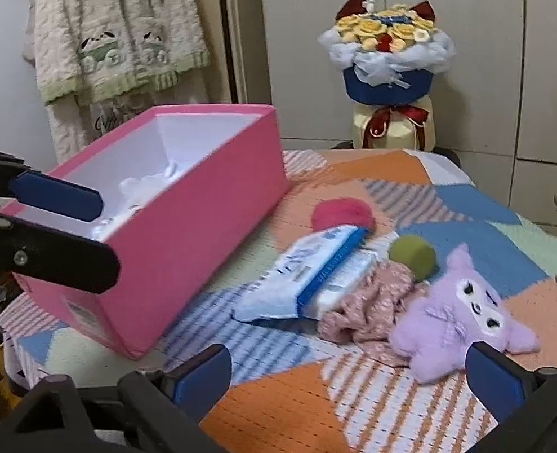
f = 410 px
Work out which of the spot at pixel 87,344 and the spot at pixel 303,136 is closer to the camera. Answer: spot at pixel 87,344
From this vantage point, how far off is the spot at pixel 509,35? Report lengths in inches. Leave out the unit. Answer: 33
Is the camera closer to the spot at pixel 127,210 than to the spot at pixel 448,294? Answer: No
